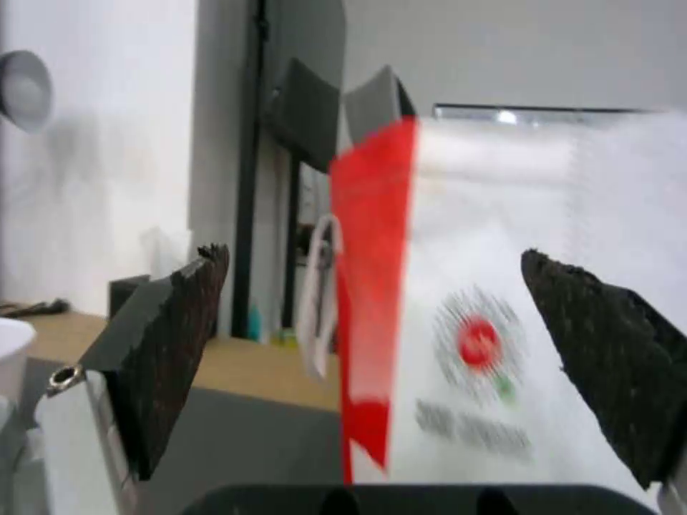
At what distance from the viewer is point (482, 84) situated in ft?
8.670

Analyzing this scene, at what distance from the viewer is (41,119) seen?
77.9cm

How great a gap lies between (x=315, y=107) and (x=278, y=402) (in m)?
0.980

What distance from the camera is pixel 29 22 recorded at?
89.4cm

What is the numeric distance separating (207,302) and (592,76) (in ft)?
10.466

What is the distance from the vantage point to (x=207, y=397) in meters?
0.597

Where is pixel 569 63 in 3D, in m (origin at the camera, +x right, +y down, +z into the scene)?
(1.647, -1.071, 2.534)

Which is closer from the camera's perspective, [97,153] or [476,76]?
[97,153]

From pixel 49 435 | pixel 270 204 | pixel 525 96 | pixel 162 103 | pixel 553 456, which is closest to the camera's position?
pixel 49 435

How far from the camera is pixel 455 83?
8.775 feet

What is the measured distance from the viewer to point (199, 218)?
36.61 inches

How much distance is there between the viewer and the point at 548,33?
254.6 centimetres

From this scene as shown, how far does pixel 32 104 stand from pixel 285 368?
27.32 inches

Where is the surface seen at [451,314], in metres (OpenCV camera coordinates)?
(0.057, 0.023, 0.187)

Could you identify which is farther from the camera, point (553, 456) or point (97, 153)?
point (97, 153)

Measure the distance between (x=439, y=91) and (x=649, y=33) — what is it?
1451mm

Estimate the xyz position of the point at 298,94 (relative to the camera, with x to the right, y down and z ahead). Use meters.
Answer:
(-0.157, -0.419, 1.187)

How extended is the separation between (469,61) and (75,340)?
2.741 metres

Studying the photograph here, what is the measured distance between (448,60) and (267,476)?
2.753m

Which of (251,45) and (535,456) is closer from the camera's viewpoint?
(535,456)

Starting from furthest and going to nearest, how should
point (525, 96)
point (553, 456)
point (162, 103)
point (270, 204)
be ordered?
point (525, 96) → point (270, 204) → point (162, 103) → point (553, 456)

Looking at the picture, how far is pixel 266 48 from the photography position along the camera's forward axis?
3.087 ft

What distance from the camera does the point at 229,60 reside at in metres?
0.982
